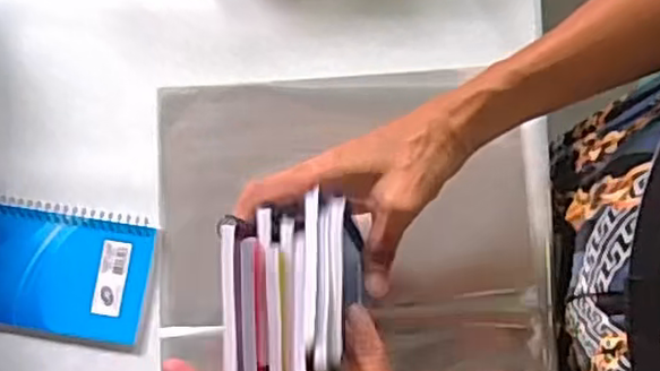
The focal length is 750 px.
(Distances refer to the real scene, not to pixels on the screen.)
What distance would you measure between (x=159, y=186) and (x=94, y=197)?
4.6 cm

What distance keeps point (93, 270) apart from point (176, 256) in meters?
0.058

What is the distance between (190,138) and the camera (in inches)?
21.10

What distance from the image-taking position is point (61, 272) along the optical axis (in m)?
0.517

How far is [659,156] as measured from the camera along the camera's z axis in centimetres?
38.7

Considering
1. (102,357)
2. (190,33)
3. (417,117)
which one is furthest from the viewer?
(190,33)

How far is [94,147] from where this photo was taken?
540mm

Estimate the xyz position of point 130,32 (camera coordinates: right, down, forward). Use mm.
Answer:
(-146, -111, 562)

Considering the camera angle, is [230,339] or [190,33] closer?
[230,339]

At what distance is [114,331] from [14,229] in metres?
0.102

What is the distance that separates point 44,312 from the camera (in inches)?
20.11

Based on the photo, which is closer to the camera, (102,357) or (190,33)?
(102,357)

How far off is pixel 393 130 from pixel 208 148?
0.533ft

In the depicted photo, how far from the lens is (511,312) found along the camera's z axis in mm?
503

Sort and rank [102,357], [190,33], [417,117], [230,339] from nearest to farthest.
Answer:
[230,339] < [417,117] < [102,357] < [190,33]

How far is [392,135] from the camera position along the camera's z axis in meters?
0.424

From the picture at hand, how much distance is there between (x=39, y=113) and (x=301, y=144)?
19.1 cm

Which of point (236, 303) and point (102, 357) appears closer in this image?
point (236, 303)

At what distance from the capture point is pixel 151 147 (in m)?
0.537

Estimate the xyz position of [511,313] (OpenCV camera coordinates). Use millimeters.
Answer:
(122, 87, 503)

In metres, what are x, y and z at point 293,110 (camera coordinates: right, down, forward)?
(-0.026, -0.052, 0.539)

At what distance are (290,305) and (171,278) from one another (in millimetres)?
160

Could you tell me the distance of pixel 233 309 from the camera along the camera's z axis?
14.32 inches
